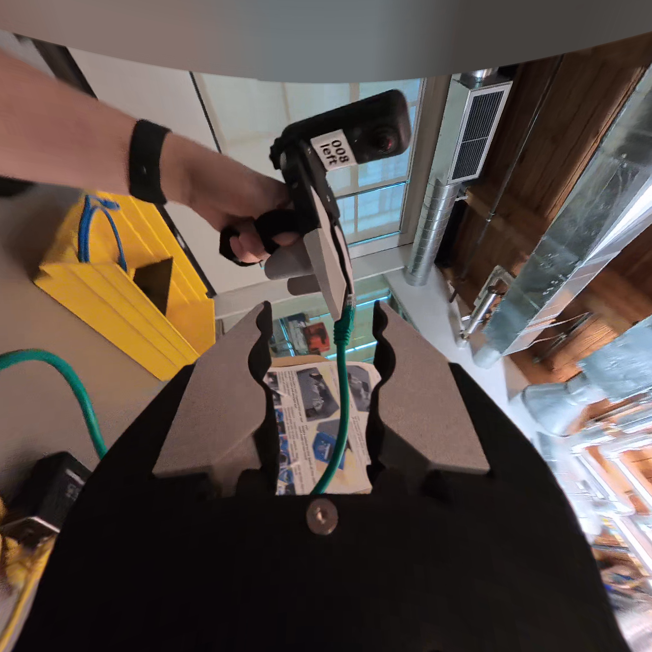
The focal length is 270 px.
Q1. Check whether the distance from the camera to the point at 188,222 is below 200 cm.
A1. no

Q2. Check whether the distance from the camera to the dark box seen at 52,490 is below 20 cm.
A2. no

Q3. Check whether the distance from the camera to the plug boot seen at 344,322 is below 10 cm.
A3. no

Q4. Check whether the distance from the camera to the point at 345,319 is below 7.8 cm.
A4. no

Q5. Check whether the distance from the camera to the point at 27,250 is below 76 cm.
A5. yes

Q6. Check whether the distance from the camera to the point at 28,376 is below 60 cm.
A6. yes

